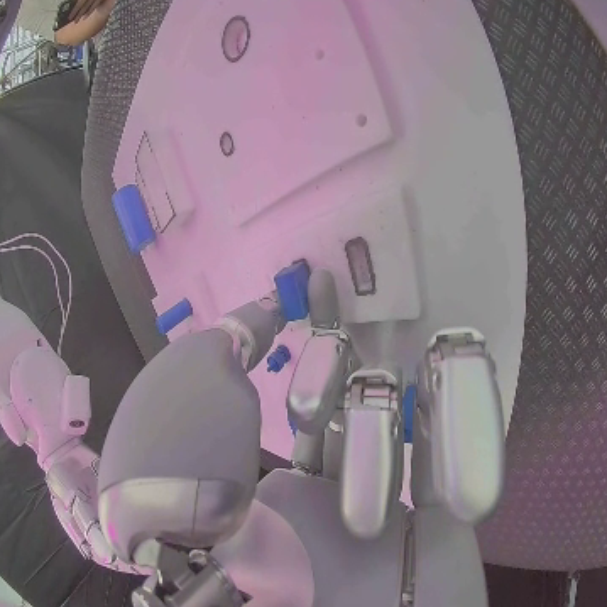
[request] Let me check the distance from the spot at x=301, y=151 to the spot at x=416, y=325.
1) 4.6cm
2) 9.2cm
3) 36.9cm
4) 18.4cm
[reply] 2
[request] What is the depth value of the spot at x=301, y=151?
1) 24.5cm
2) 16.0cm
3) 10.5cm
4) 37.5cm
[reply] 3
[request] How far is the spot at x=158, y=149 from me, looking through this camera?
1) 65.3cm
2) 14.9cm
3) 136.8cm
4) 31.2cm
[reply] 2
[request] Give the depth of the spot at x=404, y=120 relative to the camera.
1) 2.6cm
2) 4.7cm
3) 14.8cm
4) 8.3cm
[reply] 4
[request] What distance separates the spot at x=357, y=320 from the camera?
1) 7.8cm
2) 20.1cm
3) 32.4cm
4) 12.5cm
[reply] 4
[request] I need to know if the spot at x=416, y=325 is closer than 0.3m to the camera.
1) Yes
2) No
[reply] 1
